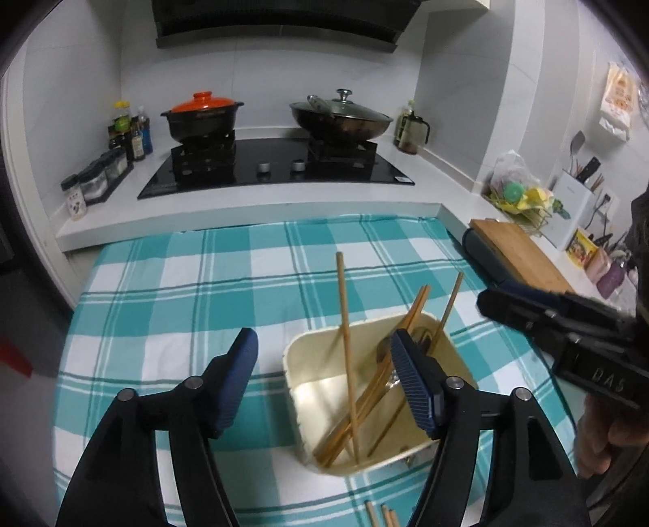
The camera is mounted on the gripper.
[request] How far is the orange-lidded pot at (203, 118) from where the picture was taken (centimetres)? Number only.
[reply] 51.5
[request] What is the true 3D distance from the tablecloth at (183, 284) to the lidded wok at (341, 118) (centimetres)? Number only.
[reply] 53.7
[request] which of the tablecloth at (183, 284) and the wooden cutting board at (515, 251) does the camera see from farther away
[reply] wooden cutting board
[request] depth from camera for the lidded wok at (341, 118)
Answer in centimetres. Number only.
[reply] 56.4
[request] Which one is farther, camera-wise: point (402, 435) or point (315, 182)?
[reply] point (315, 182)
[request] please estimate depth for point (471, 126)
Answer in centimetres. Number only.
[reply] 65.4
